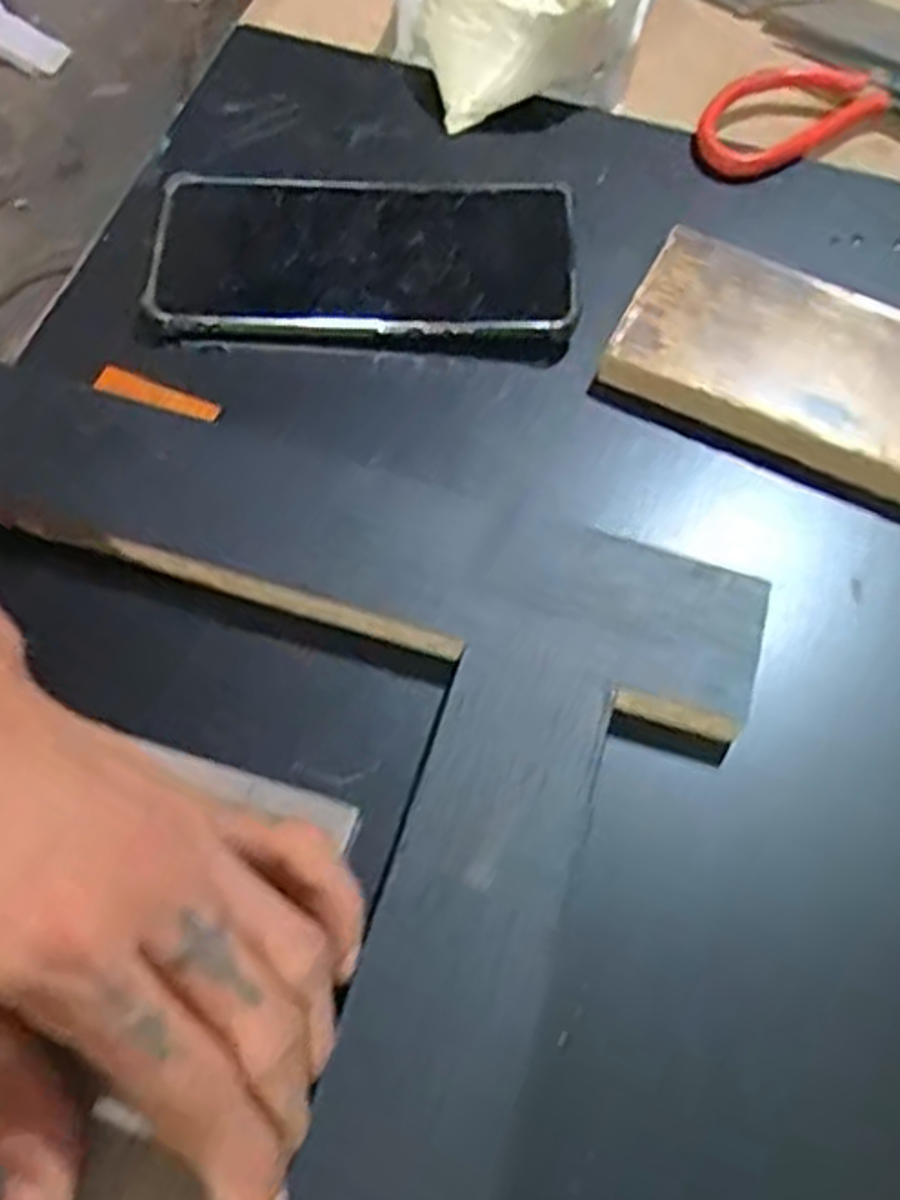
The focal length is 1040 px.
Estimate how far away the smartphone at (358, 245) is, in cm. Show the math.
Opposite edges: (151, 253), (576, 267)
Actual size across the line of sight ≈ 16.8 cm
Apparent size = √((576 - 151)² + (267 - 253)²) = 425 px
Distance from the camera = focal length × actual size / apparent size = 1040 × 16.8 / 425 = 41.1 cm
